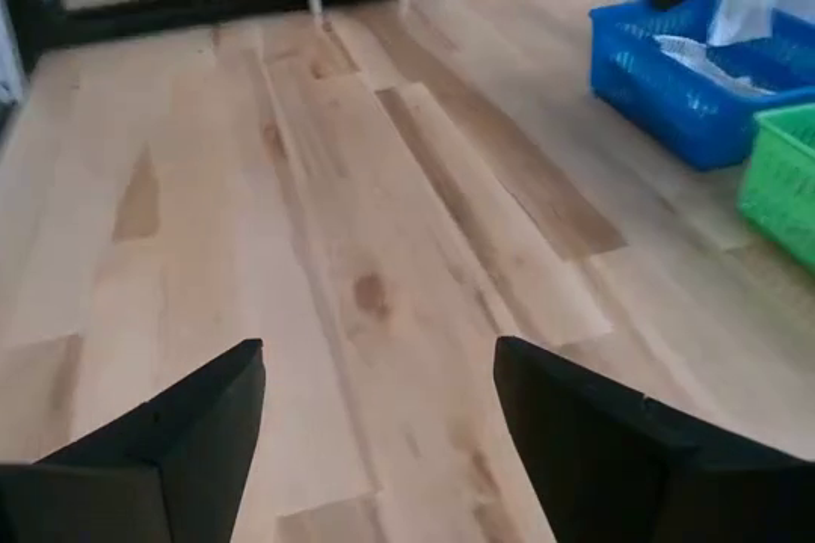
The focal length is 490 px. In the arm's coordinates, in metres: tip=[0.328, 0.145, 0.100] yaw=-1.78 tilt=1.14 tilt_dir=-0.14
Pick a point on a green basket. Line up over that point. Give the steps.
Green basket: pixel (776, 198)
Going straight down, the gripper lands at: (410, 521)
Gap right in the image ≈ 0.209 m
Gap up in the image ≈ 0.147 m
Image right, in the arm's axes = (cos(yaw), sin(yaw)) = (cos(-1.78), sin(-1.78)) = (-0.208, -0.978)
Image up, in the arm's axes = (-sin(yaw), cos(yaw)) = (0.978, -0.208)
Move = gap right × image right + gap up × image up = 0.209 × (-0.208, -0.978) + 0.147 × (0.978, -0.208) = (0.100, -0.235) m
New position = tip + move = (0.328, 0.145) + (0.100, -0.235) = (0.428, -0.090) m
Length of the move = √(0.100² + (-0.235)²) = 0.255 m
Lined up before moving (within 0.02 m)? 0.255 ≥ 0.02, so no
